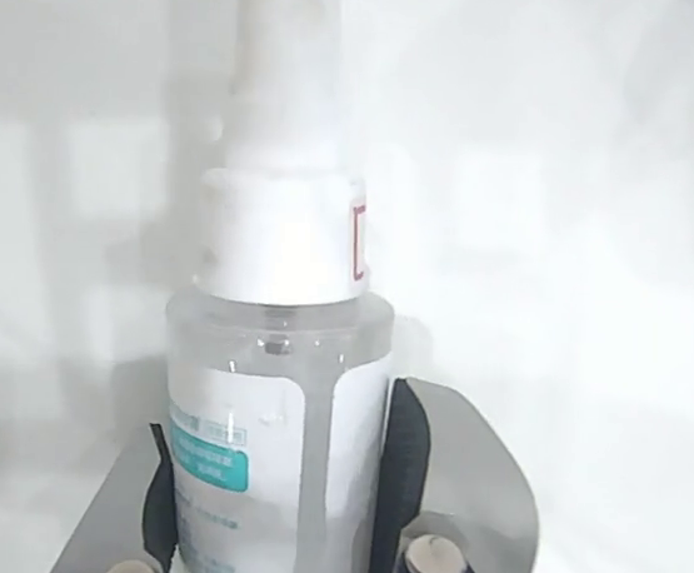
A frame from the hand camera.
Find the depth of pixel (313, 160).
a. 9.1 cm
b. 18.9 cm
a. 9.1 cm
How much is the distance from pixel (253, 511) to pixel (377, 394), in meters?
0.027 m.
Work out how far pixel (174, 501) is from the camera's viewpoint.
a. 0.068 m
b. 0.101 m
b. 0.101 m
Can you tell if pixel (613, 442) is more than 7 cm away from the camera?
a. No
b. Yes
b. Yes
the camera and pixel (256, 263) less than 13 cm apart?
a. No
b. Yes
b. Yes
